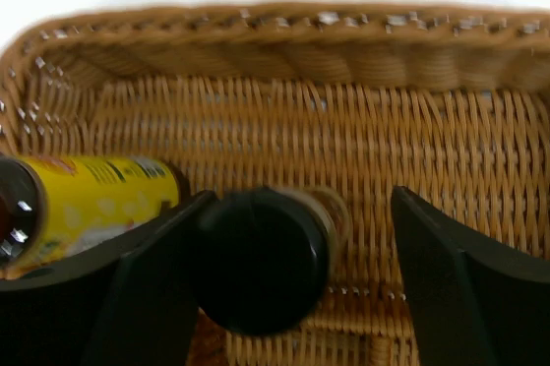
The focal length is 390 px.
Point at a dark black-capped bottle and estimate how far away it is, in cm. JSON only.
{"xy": [261, 257], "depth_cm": 10.6}
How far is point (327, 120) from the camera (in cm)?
21.3
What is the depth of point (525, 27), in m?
0.153
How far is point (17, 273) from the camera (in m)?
0.130
